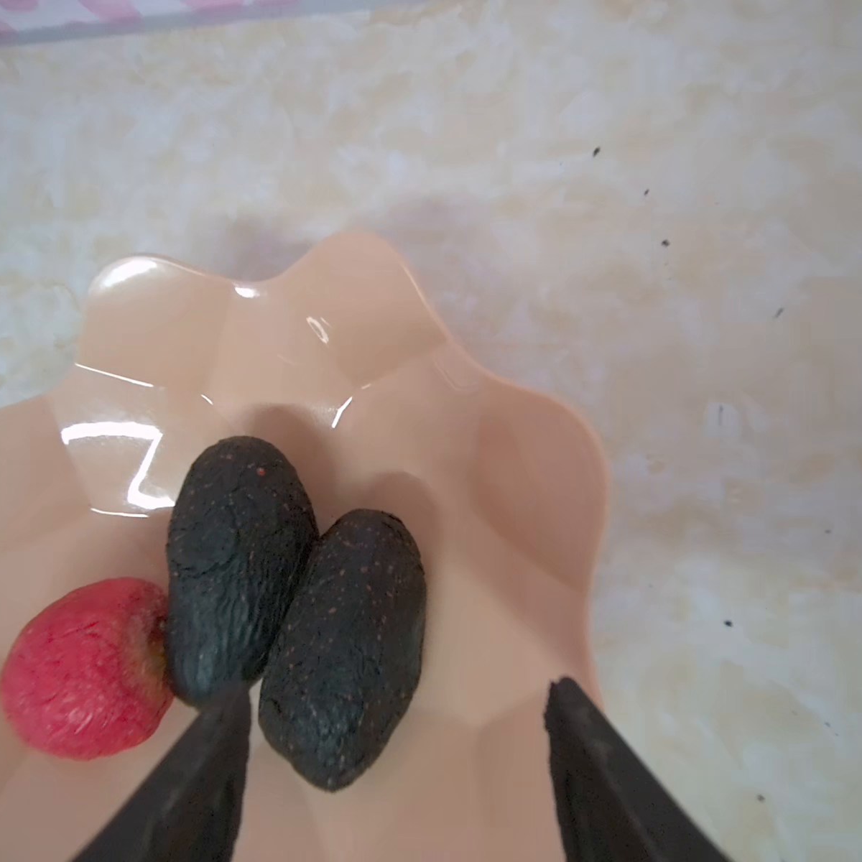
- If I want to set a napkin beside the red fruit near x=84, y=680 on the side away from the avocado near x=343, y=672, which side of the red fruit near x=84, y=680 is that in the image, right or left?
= left
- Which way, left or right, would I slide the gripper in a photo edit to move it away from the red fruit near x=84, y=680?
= right
